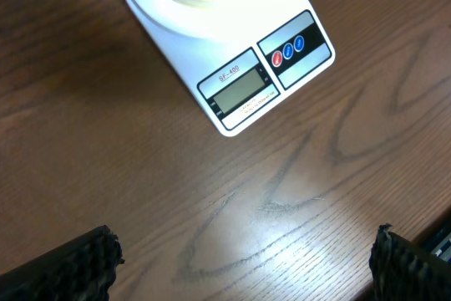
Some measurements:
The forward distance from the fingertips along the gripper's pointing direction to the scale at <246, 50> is 21 centimetres.
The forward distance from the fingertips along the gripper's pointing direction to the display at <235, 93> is 19 centimetres.
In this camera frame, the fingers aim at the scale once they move up.
